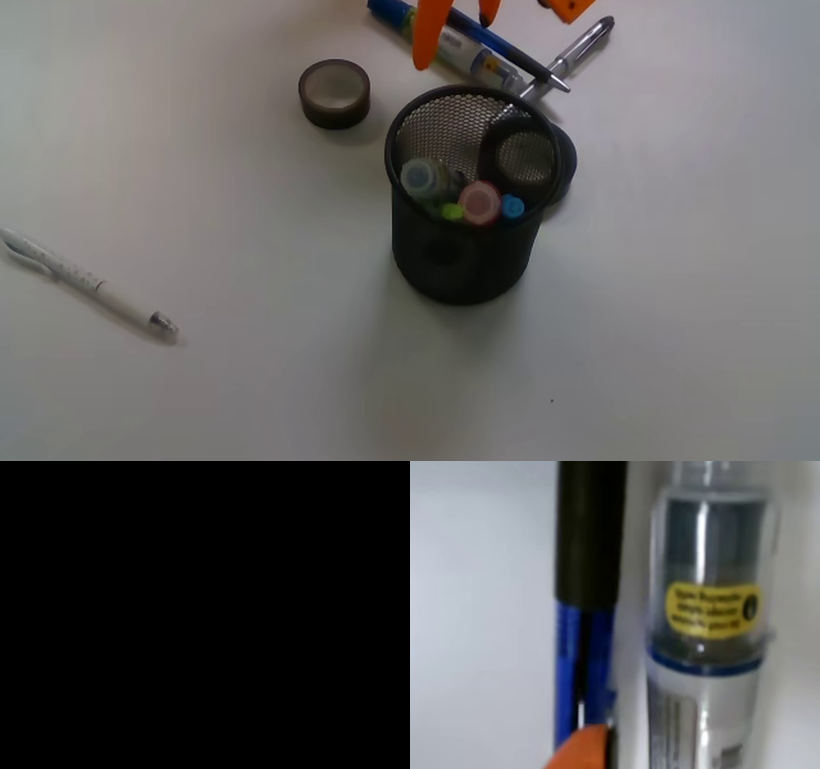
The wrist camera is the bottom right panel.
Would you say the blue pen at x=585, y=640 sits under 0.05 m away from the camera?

Nope.

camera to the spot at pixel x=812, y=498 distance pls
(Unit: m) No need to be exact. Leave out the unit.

0.07

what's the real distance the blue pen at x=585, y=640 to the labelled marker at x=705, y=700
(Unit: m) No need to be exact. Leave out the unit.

0.02

